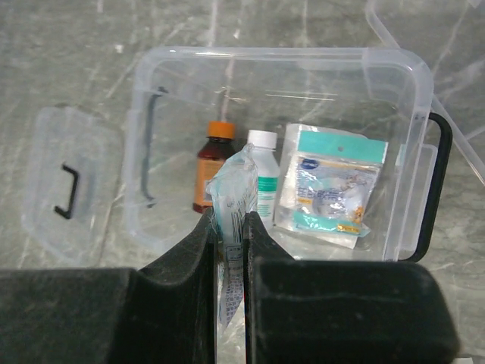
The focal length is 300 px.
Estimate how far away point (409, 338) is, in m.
0.028
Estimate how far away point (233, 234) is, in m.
0.129
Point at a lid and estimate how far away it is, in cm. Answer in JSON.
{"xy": [73, 172], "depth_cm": 42.9}
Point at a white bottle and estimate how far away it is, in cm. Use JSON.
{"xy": [263, 140], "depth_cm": 29.4}
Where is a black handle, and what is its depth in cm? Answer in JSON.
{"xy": [66, 214], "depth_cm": 44.3}
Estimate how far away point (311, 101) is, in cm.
30.7
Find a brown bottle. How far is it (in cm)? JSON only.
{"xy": [217, 149], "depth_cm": 31.3}
